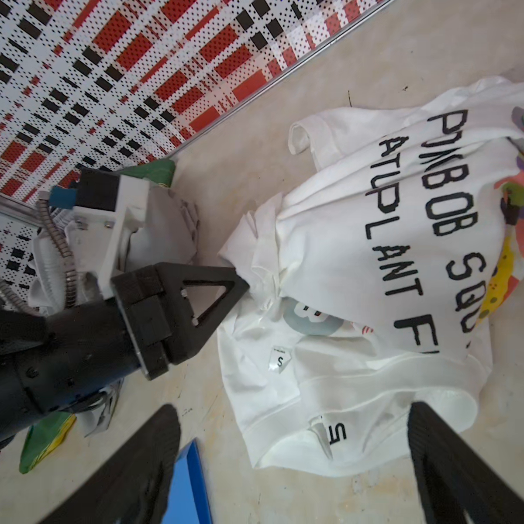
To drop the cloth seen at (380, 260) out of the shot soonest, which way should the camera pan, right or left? Left.
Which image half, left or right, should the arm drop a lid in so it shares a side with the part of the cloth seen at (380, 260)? Right.
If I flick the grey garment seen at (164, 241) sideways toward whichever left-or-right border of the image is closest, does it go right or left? Left.
